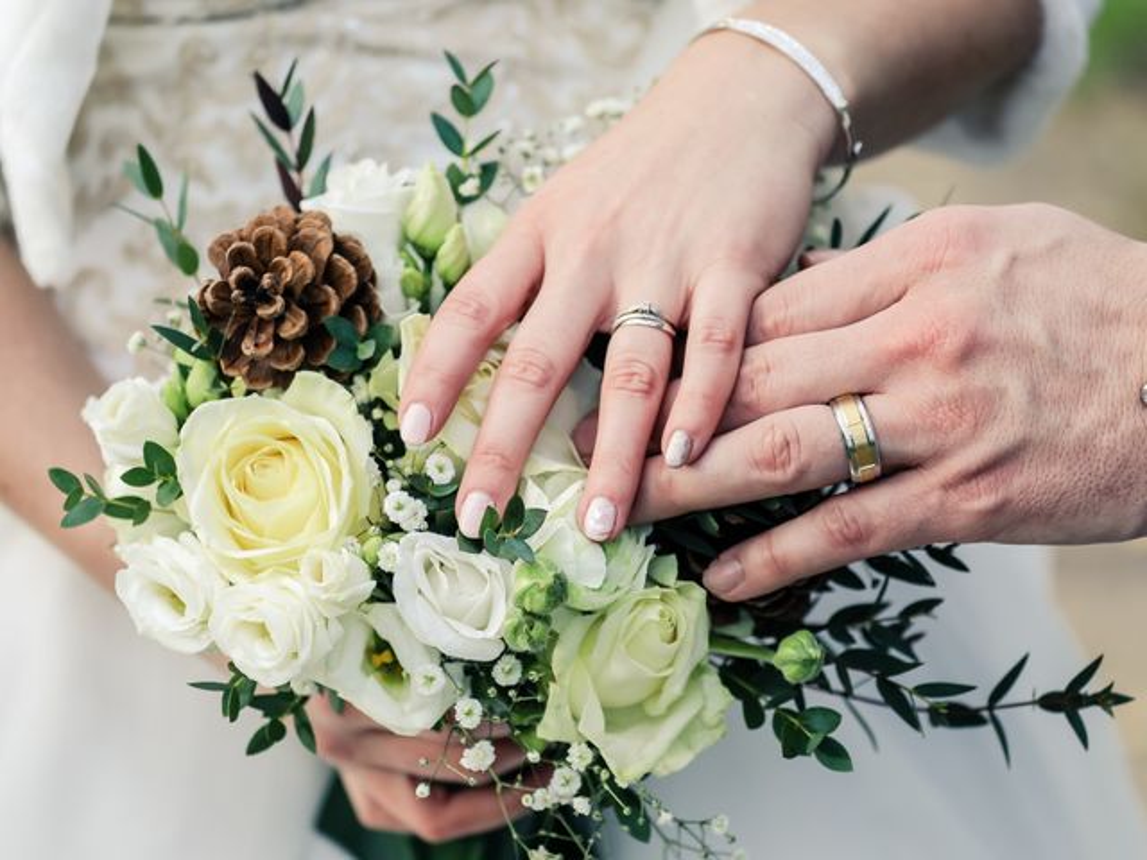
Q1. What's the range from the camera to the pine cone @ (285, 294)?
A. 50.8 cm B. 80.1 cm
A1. A.

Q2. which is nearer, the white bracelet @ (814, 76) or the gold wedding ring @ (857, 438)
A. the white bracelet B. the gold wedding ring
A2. B.

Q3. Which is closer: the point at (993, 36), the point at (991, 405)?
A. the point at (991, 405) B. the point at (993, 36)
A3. A.

